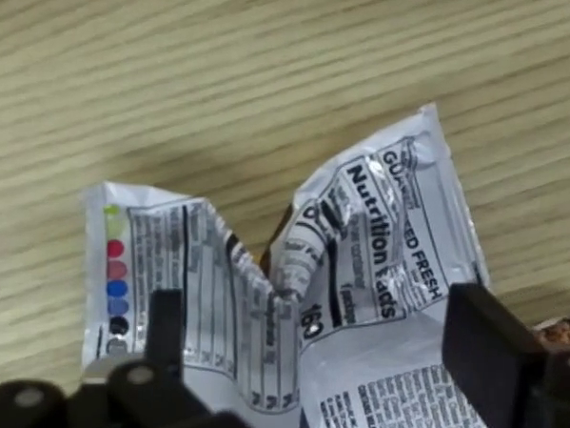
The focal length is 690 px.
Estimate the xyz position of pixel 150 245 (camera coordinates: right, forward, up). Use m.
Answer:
(-0.034, 0.173, -0.008)

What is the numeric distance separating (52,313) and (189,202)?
67 mm

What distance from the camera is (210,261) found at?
172mm

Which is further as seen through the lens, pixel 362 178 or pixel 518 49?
pixel 518 49

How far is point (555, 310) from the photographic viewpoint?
0.231 meters

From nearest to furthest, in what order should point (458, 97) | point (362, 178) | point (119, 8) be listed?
point (362, 178)
point (119, 8)
point (458, 97)

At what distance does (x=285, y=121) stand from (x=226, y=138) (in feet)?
0.060

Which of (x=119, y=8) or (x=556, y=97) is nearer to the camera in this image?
(x=119, y=8)

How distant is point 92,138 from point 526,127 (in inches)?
5.15

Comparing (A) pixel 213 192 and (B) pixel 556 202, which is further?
(B) pixel 556 202

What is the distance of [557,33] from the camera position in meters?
0.223

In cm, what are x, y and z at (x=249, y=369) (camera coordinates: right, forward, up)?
(-0.9, 17.2, -3.9)

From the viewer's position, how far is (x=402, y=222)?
0.596ft

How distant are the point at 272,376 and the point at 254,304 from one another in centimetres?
1.9

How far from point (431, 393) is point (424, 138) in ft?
0.248

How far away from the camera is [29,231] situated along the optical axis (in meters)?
0.198

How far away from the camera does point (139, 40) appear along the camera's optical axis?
0.655 ft

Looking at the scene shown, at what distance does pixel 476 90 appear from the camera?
22.0 cm

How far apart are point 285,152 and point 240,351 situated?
6.6cm

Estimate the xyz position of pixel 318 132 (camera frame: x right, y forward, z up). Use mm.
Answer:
(9, 212, 24)

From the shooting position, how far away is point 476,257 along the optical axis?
0.636ft

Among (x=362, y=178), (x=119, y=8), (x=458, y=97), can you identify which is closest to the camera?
(x=362, y=178)

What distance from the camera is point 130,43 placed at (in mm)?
199
